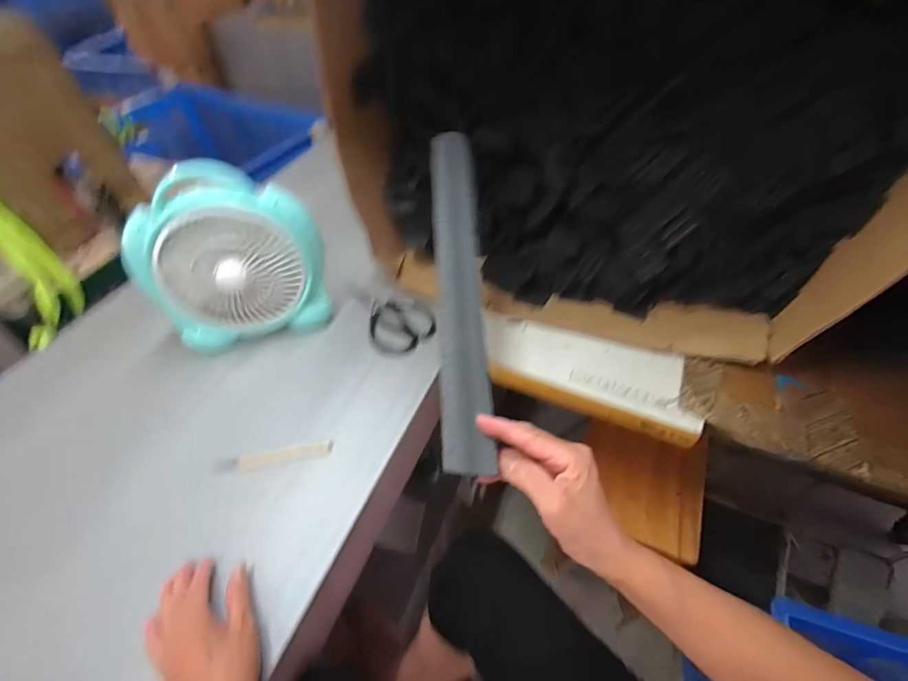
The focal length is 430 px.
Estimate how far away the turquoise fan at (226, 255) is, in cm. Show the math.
Endpoints: (121, 255), (324, 255)
Actual size ≈ 28.9 cm
Size in the image = 324 − 121 = 203 px
Depth = focal length × actual size ÷ size in the image = 430 × 28.9 ÷ 203 = 61.2 cm
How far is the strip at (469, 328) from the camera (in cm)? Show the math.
Endpoints: (454, 133), (471, 478)
Actual size ≈ 35.6 cm
Size in the image = √((471 − 454)² + (478 − 133)²) = 345 px
Depth = focal length × actual size ÷ size in the image = 430 × 35.6 ÷ 345 = 44.4 cm
